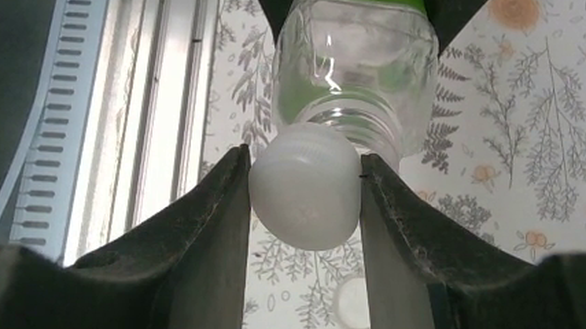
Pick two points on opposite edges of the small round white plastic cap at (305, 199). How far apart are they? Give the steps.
Physical size ≈ 3.4 cm
Opposite edges: (305, 124), (305, 248)
Size in the image = 248 − 124 = 124 px
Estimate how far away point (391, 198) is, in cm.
10.7
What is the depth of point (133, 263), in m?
0.07
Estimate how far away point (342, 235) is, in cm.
14.2
